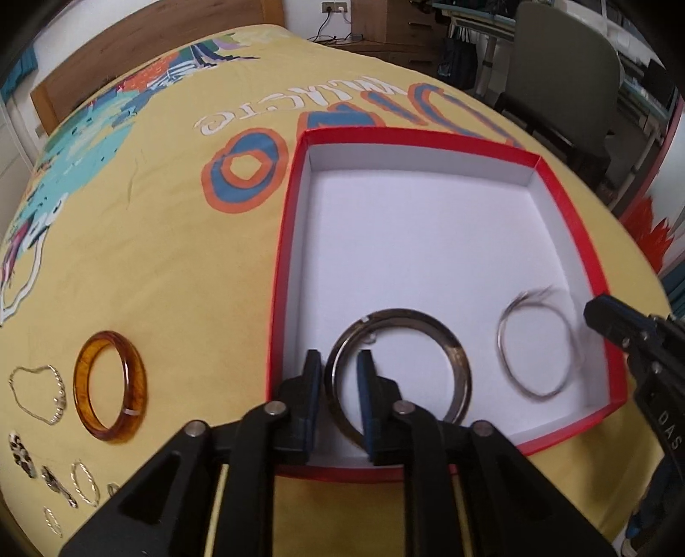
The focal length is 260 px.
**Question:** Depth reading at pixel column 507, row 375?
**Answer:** 12.1 cm

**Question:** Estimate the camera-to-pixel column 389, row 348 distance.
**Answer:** 13.2 cm

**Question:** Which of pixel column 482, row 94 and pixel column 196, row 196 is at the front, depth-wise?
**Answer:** pixel column 196, row 196

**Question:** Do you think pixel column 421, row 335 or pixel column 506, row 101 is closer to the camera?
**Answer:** pixel column 421, row 335

